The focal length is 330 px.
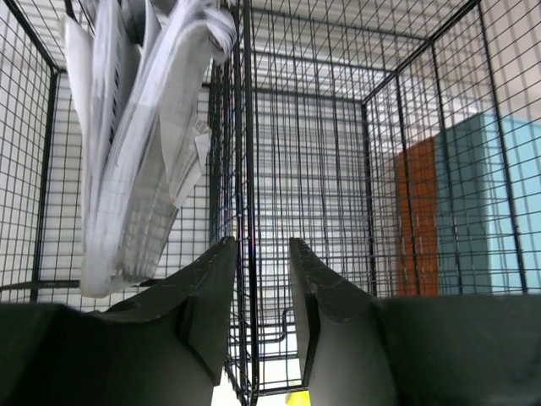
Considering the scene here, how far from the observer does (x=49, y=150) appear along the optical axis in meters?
0.368

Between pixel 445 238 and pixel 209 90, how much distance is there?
0.332 meters

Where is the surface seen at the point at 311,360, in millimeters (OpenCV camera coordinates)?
(9, 36, 77)

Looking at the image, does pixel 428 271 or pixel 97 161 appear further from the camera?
pixel 428 271

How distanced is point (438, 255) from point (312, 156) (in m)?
0.196

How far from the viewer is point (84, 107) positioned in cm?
14.4

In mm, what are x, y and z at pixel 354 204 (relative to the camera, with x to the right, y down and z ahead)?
(112, -5, 452)

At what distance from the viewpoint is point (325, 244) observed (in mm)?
431

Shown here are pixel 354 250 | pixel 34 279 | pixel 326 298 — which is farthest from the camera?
pixel 354 250

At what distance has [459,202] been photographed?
350mm

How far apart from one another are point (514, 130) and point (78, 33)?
39.6 cm

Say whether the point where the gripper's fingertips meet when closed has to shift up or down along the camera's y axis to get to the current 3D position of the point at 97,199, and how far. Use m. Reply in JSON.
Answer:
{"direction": "up", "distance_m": 0.020}

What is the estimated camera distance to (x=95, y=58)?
14.6 cm

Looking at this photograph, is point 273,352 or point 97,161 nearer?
point 97,161

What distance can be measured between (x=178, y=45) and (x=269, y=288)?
0.999ft

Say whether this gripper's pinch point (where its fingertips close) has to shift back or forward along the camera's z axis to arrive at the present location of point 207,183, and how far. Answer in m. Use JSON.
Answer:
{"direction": "forward", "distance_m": 0.254}

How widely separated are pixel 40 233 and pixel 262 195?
0.819ft

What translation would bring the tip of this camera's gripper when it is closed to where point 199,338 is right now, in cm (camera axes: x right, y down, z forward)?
(-1.3, 1.8, -6.2)

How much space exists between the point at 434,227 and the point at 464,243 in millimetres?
48

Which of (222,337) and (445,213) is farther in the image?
(445,213)

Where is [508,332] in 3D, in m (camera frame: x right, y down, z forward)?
(0.022, 0.012, 0.031)

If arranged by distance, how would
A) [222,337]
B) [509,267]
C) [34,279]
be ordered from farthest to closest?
[34,279]
[509,267]
[222,337]

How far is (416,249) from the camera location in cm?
41.4

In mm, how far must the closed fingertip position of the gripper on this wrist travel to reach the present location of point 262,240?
262

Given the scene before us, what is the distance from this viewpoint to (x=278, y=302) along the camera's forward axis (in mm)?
404

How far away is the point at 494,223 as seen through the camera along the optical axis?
318mm

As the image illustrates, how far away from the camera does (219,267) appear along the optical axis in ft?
0.381
